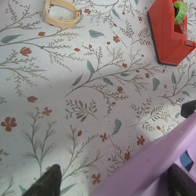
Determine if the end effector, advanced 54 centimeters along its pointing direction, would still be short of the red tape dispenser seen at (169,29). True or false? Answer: False
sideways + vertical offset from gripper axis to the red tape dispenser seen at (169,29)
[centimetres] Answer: 12.2 to the right and 7.4 up
